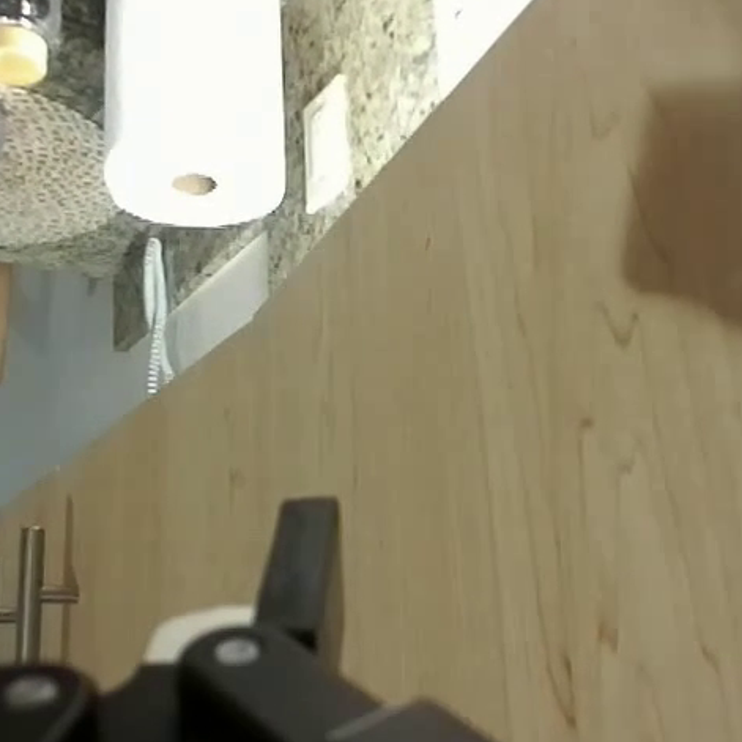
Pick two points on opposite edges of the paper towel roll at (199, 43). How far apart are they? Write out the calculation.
Physical size ≈ 15.3 cm
Endpoints: (106, 43), (281, 43)
Size in pixels = 281 − 106 = 175 px
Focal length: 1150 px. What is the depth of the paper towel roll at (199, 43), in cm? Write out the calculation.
Depth = focal length × physical size ÷ size in pixels = 1150 × 15.3 ÷ 175 = 100.5 cm
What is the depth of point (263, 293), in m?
1.24
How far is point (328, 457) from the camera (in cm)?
43.9
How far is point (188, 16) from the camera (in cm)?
99.9
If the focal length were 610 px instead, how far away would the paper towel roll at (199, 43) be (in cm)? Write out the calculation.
Depth = focal length × physical size ÷ size in pixels = 610 × 15.3 ÷ 175 = 53.3 cm
